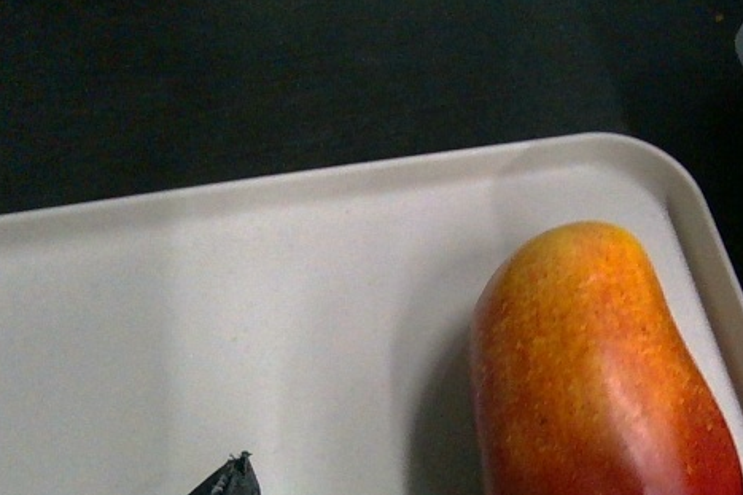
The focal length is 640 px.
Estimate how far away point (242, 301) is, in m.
0.21
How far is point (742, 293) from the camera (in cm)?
19.9
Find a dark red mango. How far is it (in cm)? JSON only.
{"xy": [608, 465], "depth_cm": 13.1}
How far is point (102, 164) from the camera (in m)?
0.24
